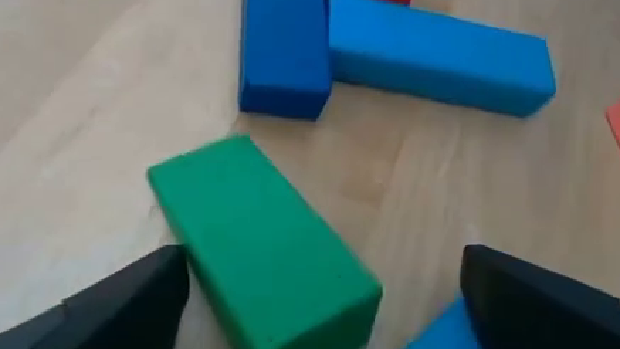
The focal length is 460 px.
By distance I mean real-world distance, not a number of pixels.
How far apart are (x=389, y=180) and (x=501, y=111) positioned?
0.172ft

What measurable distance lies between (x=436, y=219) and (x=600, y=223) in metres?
0.058

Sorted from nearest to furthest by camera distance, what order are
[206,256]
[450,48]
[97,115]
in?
[206,256] → [97,115] → [450,48]

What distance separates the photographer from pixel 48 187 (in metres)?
0.108

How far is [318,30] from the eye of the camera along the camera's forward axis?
13.7cm

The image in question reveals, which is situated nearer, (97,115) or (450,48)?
(97,115)

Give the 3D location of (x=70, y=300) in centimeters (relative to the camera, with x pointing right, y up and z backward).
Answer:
(-4.0, -2.1, -7.3)

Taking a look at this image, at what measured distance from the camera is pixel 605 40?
0.646ft

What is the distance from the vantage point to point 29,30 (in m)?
0.127

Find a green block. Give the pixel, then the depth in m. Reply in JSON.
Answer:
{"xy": [261, 263], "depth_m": 0.097}

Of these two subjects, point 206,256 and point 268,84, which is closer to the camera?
point 206,256

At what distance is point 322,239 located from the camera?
10.2 centimetres

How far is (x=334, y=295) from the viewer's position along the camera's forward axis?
93 millimetres

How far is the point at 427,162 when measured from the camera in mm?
143

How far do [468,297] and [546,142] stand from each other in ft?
0.260

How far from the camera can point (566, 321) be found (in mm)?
75

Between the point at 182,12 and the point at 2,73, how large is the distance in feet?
0.182

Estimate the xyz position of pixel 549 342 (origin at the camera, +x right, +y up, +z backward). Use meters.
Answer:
(0.040, -0.028, -0.079)
